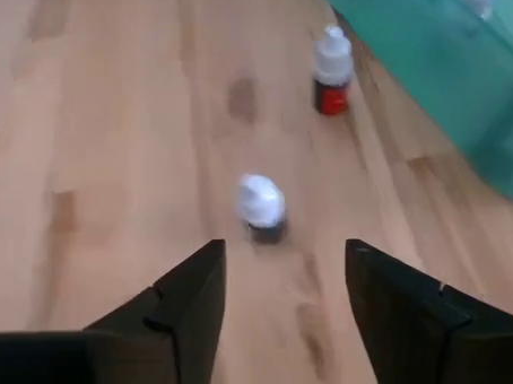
1. End effector frame, image vertical: up or down toward the small bottle located at (x=332, y=67)?
up
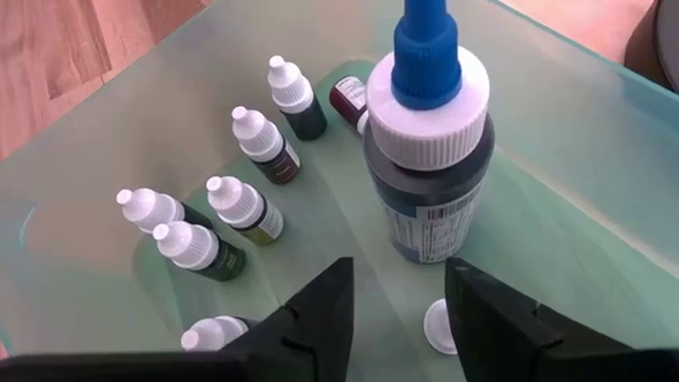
2. End effector frame, image vertical: up or down toward the small bottle located at (x=294, y=96)?
up
